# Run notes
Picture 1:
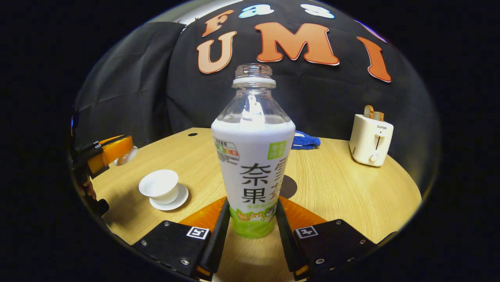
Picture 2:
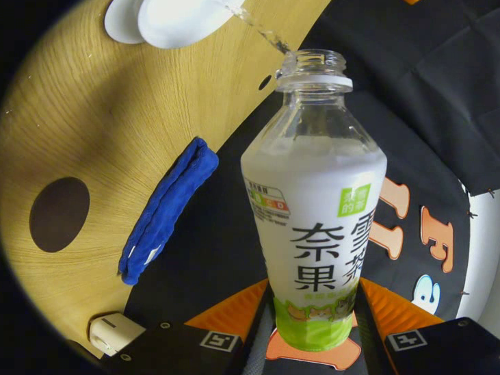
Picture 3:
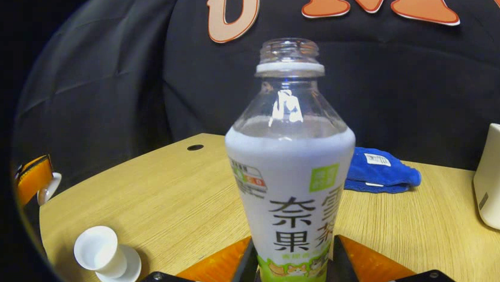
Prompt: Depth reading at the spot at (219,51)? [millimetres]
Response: 570 mm

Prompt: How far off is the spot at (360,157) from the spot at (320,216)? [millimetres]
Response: 297 mm

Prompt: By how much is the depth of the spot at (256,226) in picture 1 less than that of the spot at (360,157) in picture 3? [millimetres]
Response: 201 mm

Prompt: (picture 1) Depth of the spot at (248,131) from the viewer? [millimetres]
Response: 69 mm

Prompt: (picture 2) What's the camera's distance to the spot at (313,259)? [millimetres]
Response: 83 mm

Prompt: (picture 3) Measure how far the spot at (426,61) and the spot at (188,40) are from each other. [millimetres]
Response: 762 mm

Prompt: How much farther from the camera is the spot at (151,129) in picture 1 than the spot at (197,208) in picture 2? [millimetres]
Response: 237 mm

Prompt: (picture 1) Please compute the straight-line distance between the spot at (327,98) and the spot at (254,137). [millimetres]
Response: 489 mm

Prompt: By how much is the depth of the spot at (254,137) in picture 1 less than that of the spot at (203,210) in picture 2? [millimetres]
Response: 341 mm

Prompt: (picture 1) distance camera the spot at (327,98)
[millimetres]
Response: 398 mm

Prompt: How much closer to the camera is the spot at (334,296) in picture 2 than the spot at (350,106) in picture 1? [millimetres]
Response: 271 mm

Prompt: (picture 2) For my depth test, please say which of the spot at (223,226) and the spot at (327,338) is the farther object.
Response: the spot at (223,226)

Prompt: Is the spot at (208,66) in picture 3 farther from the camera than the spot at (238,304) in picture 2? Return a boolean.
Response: true

